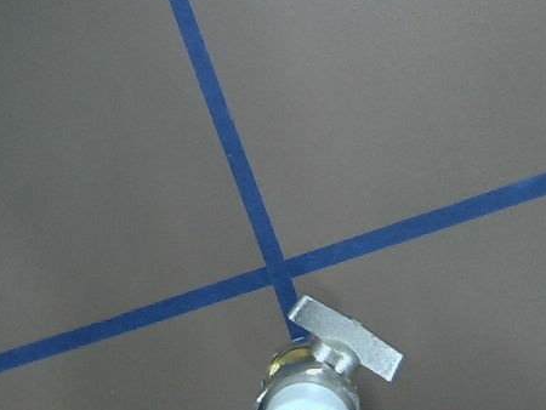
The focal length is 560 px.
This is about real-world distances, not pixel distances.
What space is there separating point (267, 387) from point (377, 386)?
80mm

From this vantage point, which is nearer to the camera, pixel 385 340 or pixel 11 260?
pixel 385 340

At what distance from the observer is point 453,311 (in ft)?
0.96

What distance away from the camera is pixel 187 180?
1.002 ft

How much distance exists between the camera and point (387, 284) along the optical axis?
295 mm

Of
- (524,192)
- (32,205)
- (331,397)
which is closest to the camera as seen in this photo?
(331,397)

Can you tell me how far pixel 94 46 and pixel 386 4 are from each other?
0.16m

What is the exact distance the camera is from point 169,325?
1.005 ft

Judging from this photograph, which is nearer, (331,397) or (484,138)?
(331,397)

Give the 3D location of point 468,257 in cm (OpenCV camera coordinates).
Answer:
(9.8, 2.6, 29.1)

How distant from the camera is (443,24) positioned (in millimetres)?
291

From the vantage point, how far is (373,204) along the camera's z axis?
29.5 cm

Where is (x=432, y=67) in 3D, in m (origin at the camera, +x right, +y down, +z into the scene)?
(0.081, -0.071, 0.292)

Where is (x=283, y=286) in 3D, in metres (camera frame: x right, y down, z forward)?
(0.005, 0.043, 0.300)

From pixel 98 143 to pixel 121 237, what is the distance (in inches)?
2.16

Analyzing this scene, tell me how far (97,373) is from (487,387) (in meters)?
0.20

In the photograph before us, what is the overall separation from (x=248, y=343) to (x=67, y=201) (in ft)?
0.42

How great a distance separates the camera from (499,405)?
290 millimetres

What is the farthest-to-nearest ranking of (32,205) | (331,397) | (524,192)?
(32,205), (524,192), (331,397)

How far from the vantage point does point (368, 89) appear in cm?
29.5

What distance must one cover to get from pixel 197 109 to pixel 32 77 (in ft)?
0.33

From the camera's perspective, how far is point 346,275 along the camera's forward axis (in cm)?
29.7

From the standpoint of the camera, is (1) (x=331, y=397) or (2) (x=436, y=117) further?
(2) (x=436, y=117)
